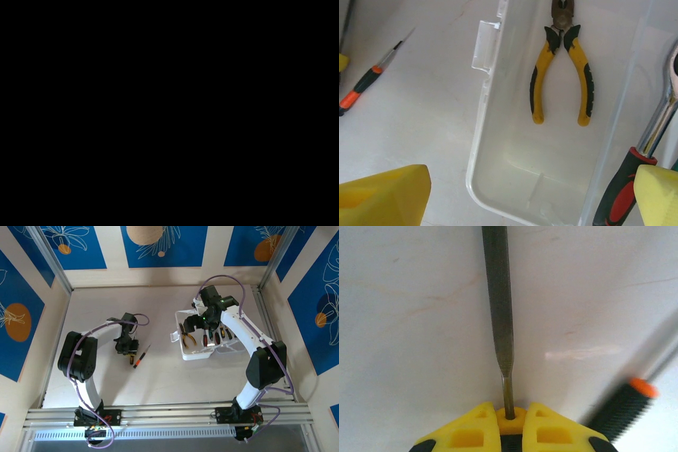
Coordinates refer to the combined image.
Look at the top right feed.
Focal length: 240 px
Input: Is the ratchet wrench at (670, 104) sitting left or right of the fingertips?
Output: I'm going with right.
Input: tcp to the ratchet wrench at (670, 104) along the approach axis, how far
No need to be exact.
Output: Estimated 6 centimeters.
